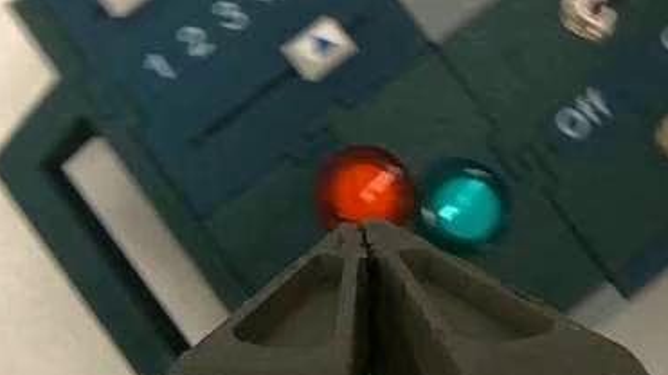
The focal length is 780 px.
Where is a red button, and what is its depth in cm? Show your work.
Position in the image: (364, 188)
Edges: (318, 188), (412, 183)
Size in the image = √((412 - 318)² + (188 - 183)²) = 94 px
Real size ≈ 3.1 cm
Distance from the camera = focal length × real size / size in the image = 780 × 3.1 / 94 = 25.7 cm
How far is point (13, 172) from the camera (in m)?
0.264
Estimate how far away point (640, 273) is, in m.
0.264
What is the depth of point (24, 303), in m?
0.307
